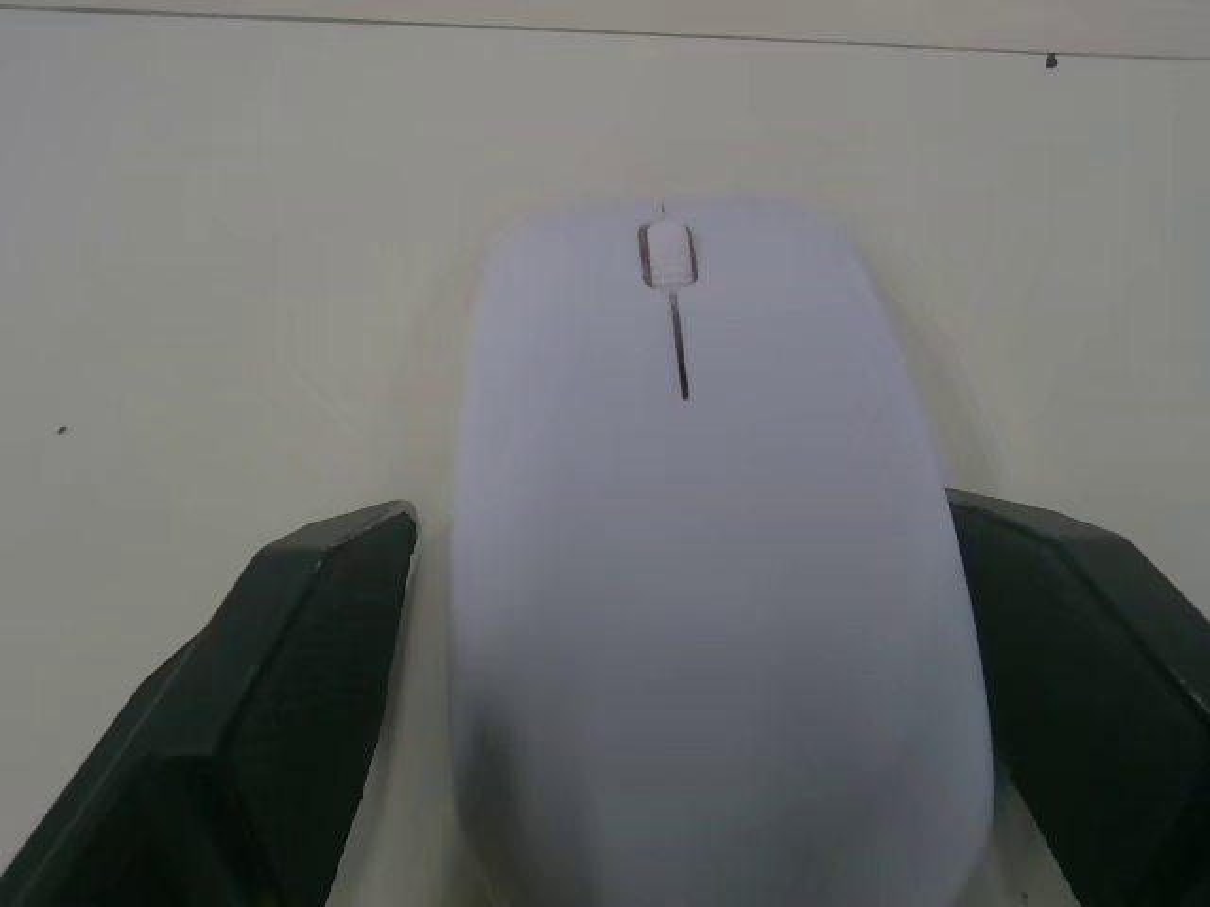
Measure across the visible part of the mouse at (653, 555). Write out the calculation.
Real span ≈ 5.5 cm
Edge pixels: (452, 555), (959, 555)
Apparent span = 959 - 452 = 507 px
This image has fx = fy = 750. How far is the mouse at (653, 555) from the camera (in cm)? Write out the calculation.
Distance from the camera = focal length * real span / apparent span = 750 * 5.5 / 507 = 8.1 cm
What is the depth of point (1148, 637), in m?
0.062
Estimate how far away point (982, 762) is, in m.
0.072
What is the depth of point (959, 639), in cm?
7.5
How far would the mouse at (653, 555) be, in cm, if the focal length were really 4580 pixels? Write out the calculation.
Distance from the camera = focal length * real span / apparent span = 4580 * 5.5 / 507 = 49.7 cm
